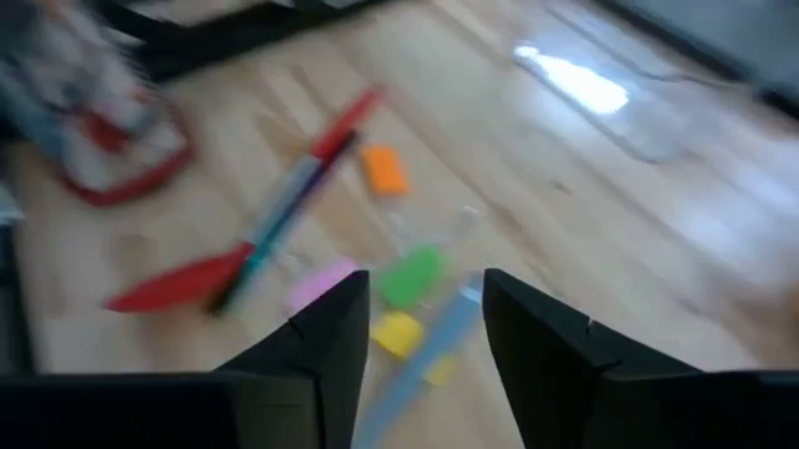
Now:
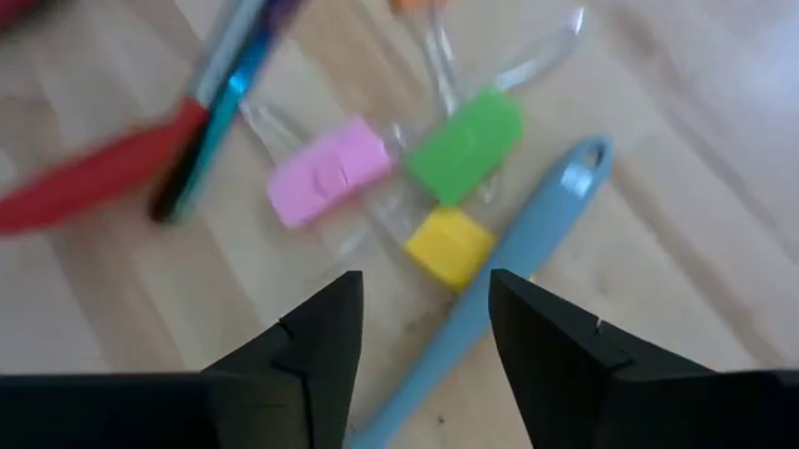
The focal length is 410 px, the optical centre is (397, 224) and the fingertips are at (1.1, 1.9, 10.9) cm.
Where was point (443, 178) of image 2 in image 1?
[396, 293]
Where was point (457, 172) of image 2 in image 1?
[404, 290]
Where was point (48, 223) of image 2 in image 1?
[145, 312]
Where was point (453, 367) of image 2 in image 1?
[400, 413]
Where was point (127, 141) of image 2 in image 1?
[198, 264]
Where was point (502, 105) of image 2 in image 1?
[432, 253]
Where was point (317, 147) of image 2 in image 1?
[321, 274]
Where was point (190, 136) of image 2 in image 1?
[239, 264]
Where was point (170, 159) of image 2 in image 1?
[224, 277]
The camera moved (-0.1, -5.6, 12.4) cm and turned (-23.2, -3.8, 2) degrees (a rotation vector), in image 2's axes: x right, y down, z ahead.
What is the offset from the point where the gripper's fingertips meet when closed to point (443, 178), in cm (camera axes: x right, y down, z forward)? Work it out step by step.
Match in image 1: (396, 293)
Lens distortion: small
With the camera's turn undone = (396, 293) rotated by (23.2, 3.8, -2) degrees = (423, 124)
Parallax in y = 124 - 178 = -54 px
Pixels from centre = 124 - 224 = -100 px
Depth = (focal length · move down - pixels from centre · move ahead) / parallax = (410 · (-5.6) - (-100) · 12.4) / (-54) = (-2296 - (-1240)) / (-54) = -1056 / (-54) = 19.6 cm
Right of the camera = (x - centre x) · depth / focal length = (443 - 397) · 19.6 / 410 = 2.2 cm
Down from the camera = (y - centre y) · depth / focal length = (178 - 224) · 19.6 / 410 = -2.2 cm
Offset = (right, down, depth) - fingertips = (2.2, -2.2, 19.6) - (1.1, 1.9, 10.9) = (1.1, -4.1, 8.7) cm
Between the fingers? no
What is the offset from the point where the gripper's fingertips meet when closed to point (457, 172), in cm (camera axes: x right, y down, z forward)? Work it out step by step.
Match in image 1: (404, 290)
Lens distortion: small
With the camera's turn undone = (404, 290) rotated by (23.2, 3.8, -2) degrees = (431, 120)
Parallax in y = 120 - 172 = -52 px
Pixels from centre = 120 - 224 = -104 px
Depth = (focal length · move down - pixels from centre · move ahead) / parallax = (410 · (-5.6) - (-104) · 12.4) / (-52) = (-2296 - (-1289.6)) / (-52) = -1006.4 / (-52) = 19.4 cm
Right of the camera = (x - centre x) · depth / focal length = (457 - 397) · 19.4 / 410 = 2.8 cm
Down from the camera = (y - centre y) · depth / focal length = (172 - 224) · 19.4 / 410 = -2.5 cm
Offset = (right, down, depth) - fingertips = (2.8, -2.5, 19.4) - (1.1, 1.9, 10.9) = (1.7, -4.4, 8.5) cm
Between the fingers? no
